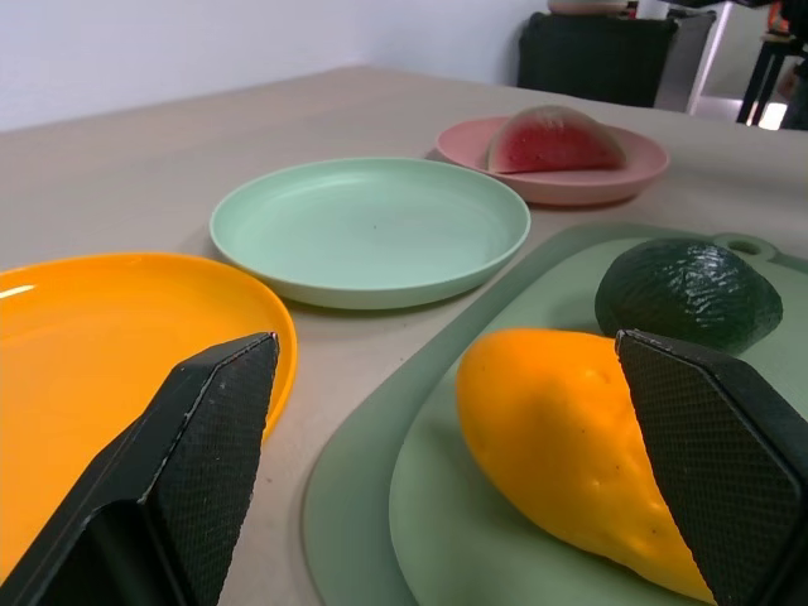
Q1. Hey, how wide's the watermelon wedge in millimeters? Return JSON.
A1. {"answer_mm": 49}

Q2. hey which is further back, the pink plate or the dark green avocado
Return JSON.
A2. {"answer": "pink plate"}

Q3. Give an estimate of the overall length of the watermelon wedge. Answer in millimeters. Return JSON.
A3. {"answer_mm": 95}

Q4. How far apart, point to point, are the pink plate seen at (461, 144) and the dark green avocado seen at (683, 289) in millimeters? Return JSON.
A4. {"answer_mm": 296}

